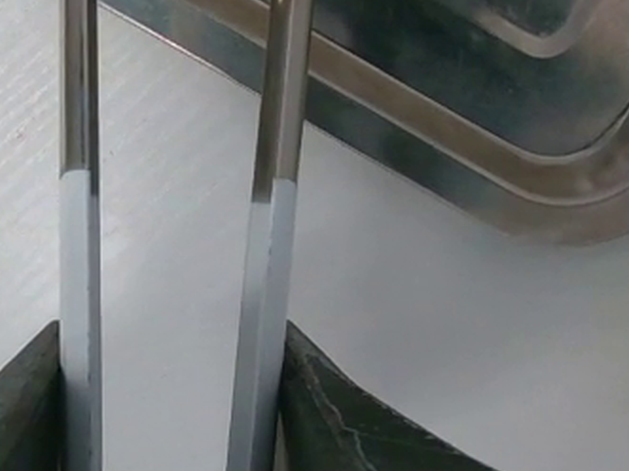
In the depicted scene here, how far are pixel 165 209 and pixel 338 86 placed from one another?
5.5cm

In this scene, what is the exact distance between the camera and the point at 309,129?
213 millimetres

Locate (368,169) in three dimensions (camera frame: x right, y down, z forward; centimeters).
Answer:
(1.3, -1.7, 21.7)

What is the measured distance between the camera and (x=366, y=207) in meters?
0.219

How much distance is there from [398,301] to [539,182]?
47 mm

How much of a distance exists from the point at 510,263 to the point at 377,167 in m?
0.044

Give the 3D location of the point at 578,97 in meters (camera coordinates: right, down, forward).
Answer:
(0.064, -0.034, 0.217)

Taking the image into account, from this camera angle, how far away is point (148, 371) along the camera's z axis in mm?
224

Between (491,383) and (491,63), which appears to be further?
(491,383)

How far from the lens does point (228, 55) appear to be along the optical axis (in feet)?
0.650

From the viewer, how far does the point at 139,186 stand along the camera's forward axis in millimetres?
212

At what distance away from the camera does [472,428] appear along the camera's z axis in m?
0.237

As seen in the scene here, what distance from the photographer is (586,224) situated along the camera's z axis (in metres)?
0.214

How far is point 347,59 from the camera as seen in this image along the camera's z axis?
0.207 m

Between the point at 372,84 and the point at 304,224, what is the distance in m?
0.040

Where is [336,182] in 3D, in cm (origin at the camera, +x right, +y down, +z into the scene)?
(0.5, -1.4, 21.7)

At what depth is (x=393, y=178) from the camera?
218 mm

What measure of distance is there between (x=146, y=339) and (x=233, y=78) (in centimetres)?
7.6
